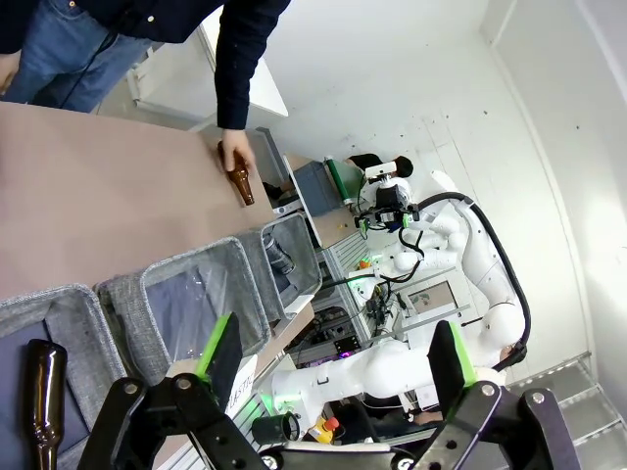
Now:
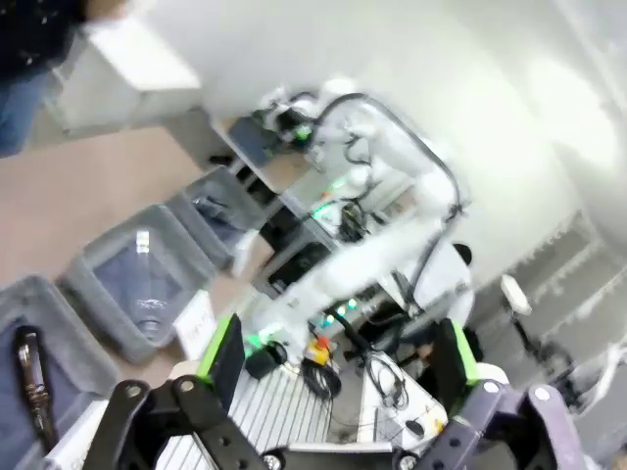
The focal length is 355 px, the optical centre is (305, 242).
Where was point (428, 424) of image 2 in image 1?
out of view
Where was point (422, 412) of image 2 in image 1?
out of view
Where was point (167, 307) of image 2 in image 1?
hidden
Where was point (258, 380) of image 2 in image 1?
hidden
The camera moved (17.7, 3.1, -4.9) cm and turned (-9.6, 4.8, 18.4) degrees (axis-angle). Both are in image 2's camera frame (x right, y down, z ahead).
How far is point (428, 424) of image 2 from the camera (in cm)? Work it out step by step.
In image 1: out of view, so can't triangulate
Depth: about 121.4 cm
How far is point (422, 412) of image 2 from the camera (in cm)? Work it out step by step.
In image 1: out of view, so can't triangulate
Depth: about 126.2 cm
